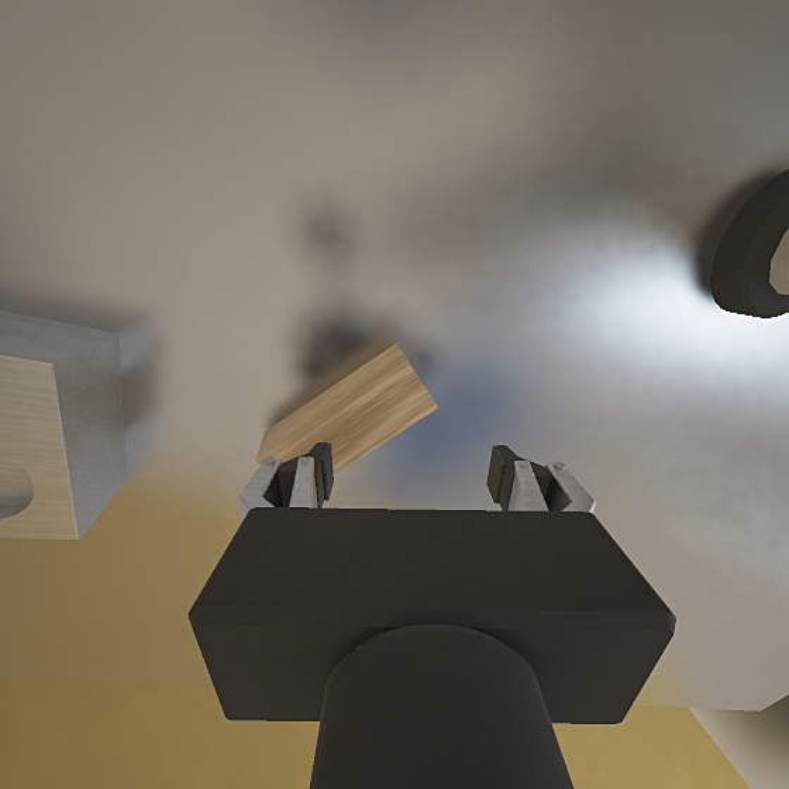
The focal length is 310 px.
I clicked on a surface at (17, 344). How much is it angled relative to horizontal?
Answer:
90 deg
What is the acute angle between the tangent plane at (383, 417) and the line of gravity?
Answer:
90 deg
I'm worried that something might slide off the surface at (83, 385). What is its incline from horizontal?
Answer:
90 deg
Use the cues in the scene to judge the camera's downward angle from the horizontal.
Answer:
61 deg
